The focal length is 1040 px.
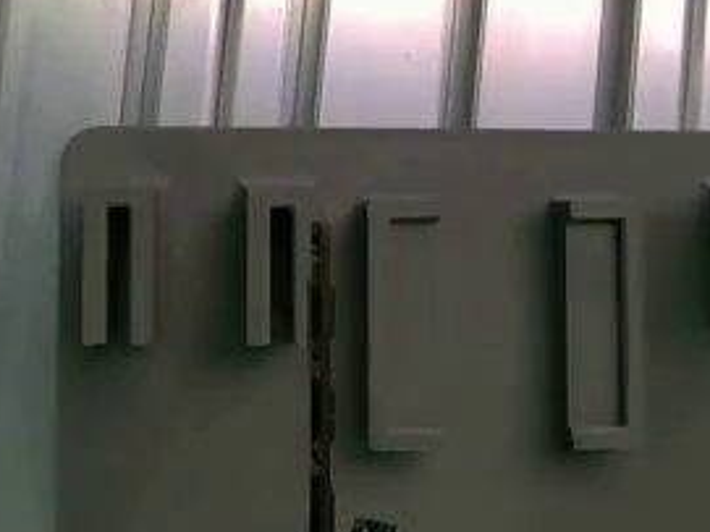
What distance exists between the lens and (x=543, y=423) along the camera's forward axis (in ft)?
0.861

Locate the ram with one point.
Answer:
[323, 373]

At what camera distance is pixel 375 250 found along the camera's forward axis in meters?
0.245

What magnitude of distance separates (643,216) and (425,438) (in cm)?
7.7

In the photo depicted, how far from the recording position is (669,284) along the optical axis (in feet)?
0.870

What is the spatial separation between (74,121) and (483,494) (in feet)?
0.439

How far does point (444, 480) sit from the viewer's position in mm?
260

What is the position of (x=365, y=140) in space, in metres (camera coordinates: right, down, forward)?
(0.002, -0.031, 0.252)

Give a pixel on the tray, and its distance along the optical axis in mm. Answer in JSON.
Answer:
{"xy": [203, 478], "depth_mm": 252}

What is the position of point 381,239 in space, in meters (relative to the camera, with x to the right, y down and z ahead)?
(0.006, -0.006, 0.245)

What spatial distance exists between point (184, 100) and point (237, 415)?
0.077m

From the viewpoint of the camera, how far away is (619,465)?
266 millimetres

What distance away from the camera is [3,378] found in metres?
0.248

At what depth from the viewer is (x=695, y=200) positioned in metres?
0.265

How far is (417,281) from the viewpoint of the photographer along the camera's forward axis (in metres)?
0.249

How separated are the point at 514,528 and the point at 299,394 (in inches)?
2.41
